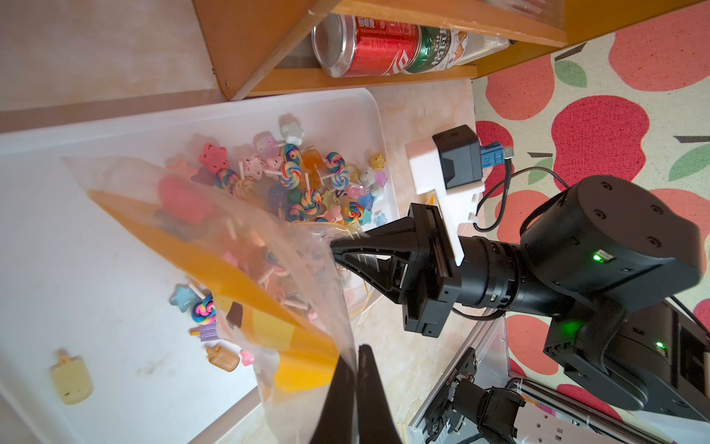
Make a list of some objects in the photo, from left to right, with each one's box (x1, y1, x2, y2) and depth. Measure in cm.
white plastic tray: [0, 89, 385, 444]; 17.4 cm
star charm: [166, 159, 197, 180]; 20.7 cm
star charm: [170, 286, 201, 313]; 21.5 cm
colorful swirl lollipop charm: [192, 295, 216, 325]; 21.8 cm
colorful swirl lollipop charm: [214, 169, 238, 190]; 22.5 cm
colorful swirl lollipop charm: [232, 178, 254, 201]; 23.2 cm
wooden shelf: [247, 65, 477, 97]; 23.8 cm
colorful swirl lollipop charm: [280, 161, 301, 189]; 25.6 cm
colorful swirl lollipop charm: [281, 144, 302, 167]; 26.5 cm
colorful swirl lollipop charm: [285, 204, 306, 222]; 26.1 cm
colorful swirl lollipop charm: [301, 189, 322, 215]; 27.2 cm
red soda can: [312, 14, 421, 77]; 22.7 cm
colorful swirl lollipop charm: [325, 152, 346, 173]; 29.5 cm
colorful swirl lollipop charm: [330, 170, 350, 191]; 30.2 cm
colorful swirl lollipop charm: [343, 201, 363, 223]; 31.6 cm
green can: [405, 26, 452, 74]; 30.1 cm

